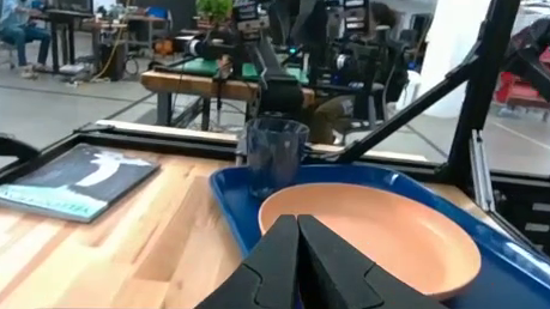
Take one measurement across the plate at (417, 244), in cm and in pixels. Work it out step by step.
Real span ≈ 25.3 cm
Opposite edges: (275, 192), (479, 270)
Span in pixels = √((479 - 275)² + (270 - 192)²) = 218 px
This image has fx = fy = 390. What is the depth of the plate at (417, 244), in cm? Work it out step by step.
Distance from the camera = focal length · real span / span in pixels = 390 · 25.3 / 218 = 45.3 cm
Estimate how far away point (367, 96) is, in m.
1.790
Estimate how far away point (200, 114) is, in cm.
234.5
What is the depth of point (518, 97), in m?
5.005
